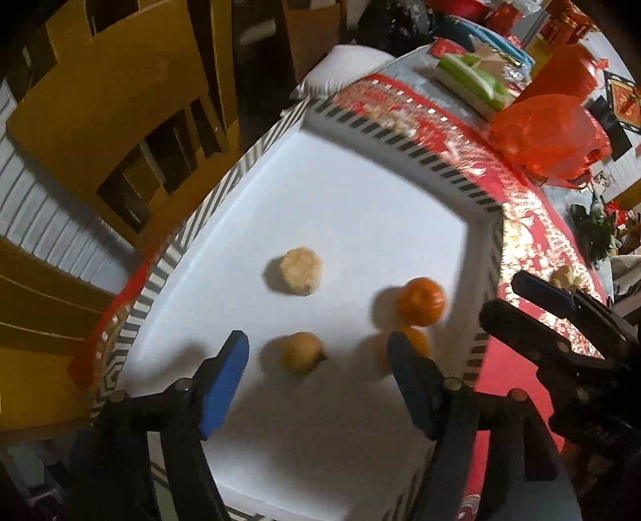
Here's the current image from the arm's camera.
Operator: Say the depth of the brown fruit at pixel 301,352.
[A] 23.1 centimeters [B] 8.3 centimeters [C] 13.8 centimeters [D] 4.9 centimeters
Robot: [C]
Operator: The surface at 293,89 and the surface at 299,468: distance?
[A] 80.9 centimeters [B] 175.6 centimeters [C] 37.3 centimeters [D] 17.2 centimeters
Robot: [A]
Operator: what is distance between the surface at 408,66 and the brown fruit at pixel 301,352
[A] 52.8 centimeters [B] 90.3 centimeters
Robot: [A]
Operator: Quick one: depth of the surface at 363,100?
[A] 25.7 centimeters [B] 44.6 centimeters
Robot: [A]
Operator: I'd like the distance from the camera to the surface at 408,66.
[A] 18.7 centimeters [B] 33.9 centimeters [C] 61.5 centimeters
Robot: [B]
